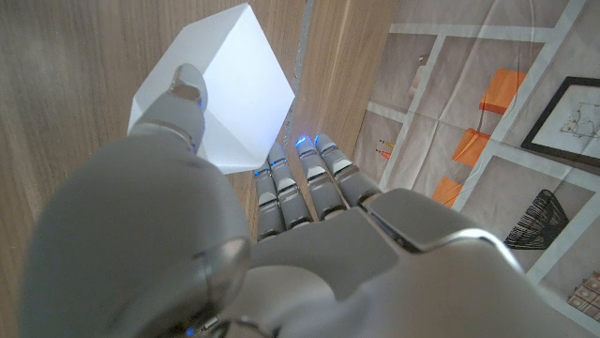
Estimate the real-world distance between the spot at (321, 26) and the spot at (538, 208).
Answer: Around 18.3 in.
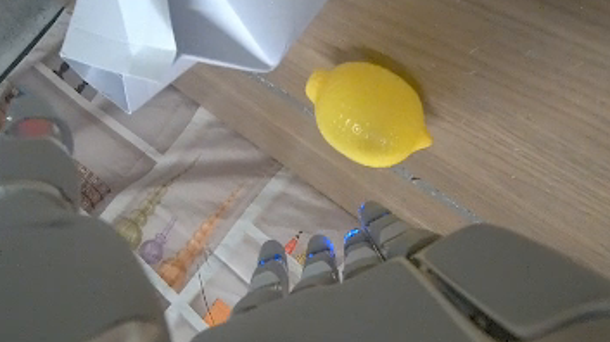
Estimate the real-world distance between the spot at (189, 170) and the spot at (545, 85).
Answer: Around 23.8 in.
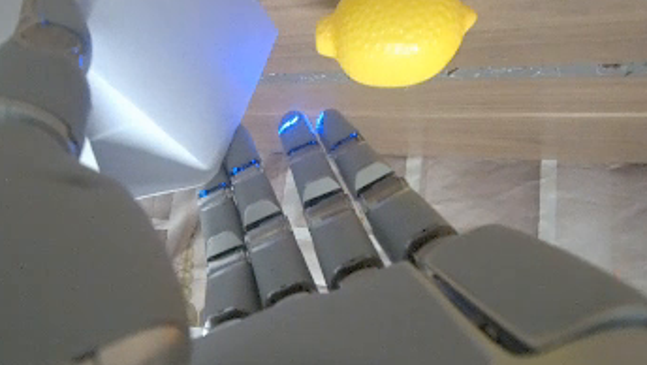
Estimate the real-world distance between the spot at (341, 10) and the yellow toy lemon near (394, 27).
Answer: Around 1.3 in.
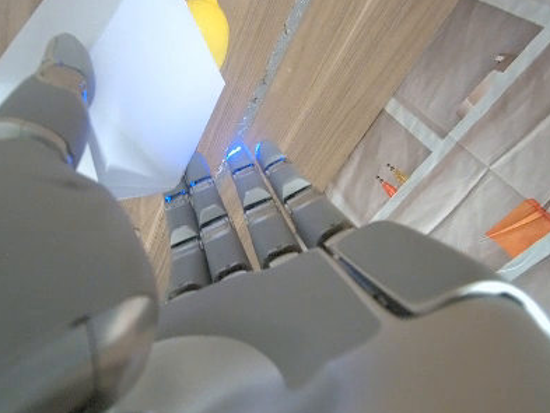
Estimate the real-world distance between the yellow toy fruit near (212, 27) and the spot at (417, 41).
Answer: Around 14.3 in.
